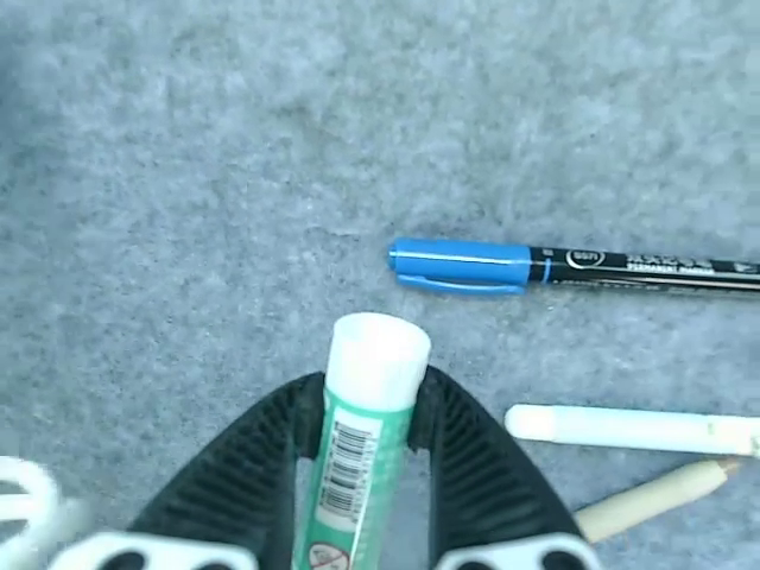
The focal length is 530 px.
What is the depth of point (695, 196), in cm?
15.0
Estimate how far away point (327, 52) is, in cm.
14.3
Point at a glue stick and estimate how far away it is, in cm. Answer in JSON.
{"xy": [377, 347], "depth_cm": 11.8}
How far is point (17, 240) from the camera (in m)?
0.166
